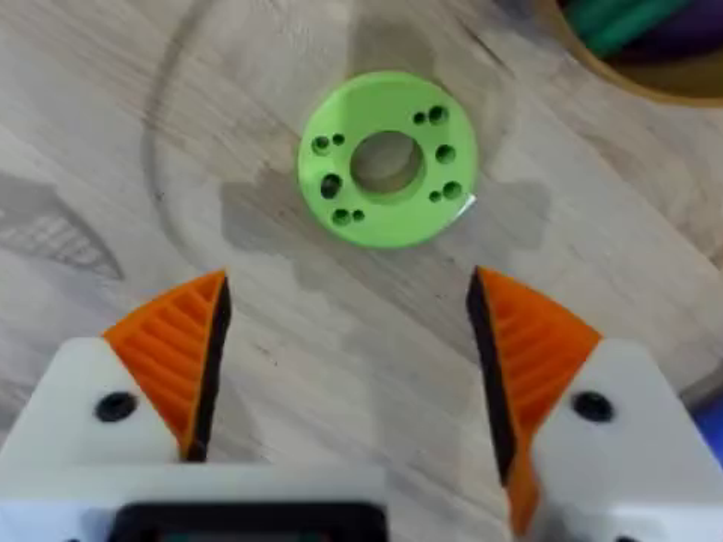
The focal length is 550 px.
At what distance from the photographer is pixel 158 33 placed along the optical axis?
0.258 meters

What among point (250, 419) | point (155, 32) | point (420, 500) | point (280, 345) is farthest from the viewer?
point (420, 500)

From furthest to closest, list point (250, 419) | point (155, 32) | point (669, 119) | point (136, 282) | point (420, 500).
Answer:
point (420, 500)
point (250, 419)
point (136, 282)
point (669, 119)
point (155, 32)

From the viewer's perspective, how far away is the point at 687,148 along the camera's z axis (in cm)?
29.6

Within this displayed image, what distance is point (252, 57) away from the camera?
0.265m

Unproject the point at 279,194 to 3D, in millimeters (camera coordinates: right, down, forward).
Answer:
(-45, -41, 296)

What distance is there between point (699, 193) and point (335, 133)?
203 millimetres

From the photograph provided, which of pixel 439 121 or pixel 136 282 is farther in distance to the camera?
pixel 136 282

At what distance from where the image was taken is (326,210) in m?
0.279

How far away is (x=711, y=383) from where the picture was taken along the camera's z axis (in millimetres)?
367

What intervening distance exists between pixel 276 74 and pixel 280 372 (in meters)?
0.180

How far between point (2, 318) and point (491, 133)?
30.1cm

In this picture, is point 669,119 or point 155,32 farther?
point 669,119

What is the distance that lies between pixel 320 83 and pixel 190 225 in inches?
4.12

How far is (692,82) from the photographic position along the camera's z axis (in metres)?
0.205

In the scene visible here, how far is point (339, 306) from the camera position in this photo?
32.8 cm

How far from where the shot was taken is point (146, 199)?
0.293 meters

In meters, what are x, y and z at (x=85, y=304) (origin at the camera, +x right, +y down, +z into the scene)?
(-0.164, 0.020, 0.320)

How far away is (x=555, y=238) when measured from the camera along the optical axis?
12.40 inches

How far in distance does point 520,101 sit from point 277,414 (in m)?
0.241

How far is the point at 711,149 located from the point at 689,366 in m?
0.142

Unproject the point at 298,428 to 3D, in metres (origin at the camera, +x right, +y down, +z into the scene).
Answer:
(-0.042, 0.105, 0.369)

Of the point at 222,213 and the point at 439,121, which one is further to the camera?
the point at 222,213
